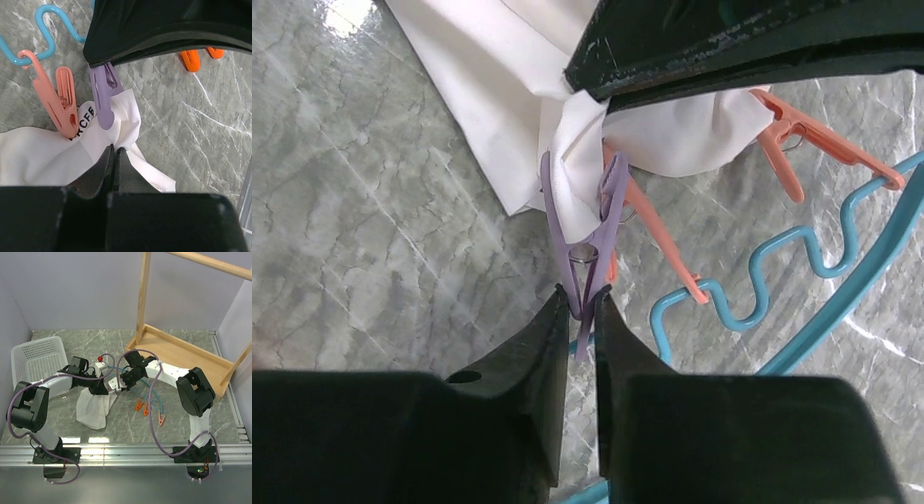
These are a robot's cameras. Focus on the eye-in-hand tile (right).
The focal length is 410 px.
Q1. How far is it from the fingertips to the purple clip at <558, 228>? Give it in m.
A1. 0.034

